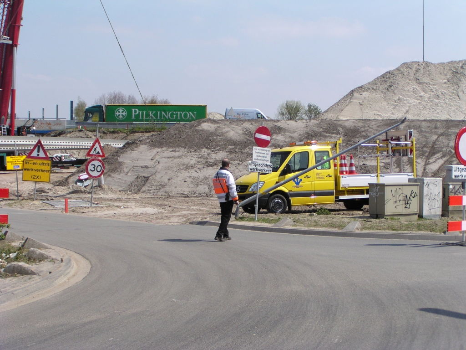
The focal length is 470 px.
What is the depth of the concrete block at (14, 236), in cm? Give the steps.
Endpoints: (5, 237), (22, 237)
Real size ≈ 36.2 cm
Size in pixels = 22 - 5 = 17 px
Depth = focal length × real size / size in pixels = 470 × 36.2 / 17 = 1000.8 cm
